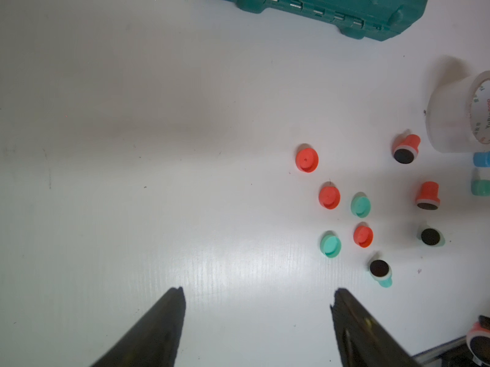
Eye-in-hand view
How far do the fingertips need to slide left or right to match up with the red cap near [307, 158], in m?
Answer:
0.057 meters right or so.
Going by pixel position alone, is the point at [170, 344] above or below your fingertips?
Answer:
In the image, the point at [170, 344] is below the fingertips.
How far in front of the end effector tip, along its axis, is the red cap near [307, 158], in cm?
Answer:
About 16.3 centimeters, forward only.
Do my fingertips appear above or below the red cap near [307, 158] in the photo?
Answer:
In the photo, the fingertips are below the red cap near [307, 158].
